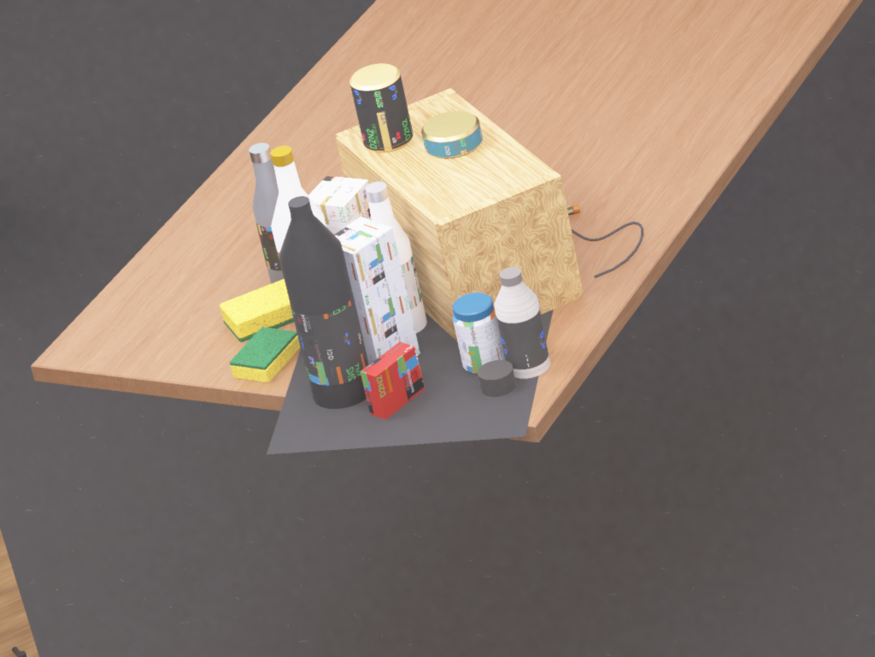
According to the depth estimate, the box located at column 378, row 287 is four hundred eighty-five centimetres from the camera.
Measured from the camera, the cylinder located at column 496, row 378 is four hundred eighty centimetres away.
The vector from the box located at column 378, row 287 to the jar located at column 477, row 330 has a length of fifteen centimetres.
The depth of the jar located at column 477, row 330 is four hundred eighty-three centimetres.
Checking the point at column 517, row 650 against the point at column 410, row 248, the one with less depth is the point at column 410, row 248.
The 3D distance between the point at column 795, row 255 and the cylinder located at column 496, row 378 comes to one hundred ninety centimetres.
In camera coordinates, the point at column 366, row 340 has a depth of four hundred eighty-eight centimetres.
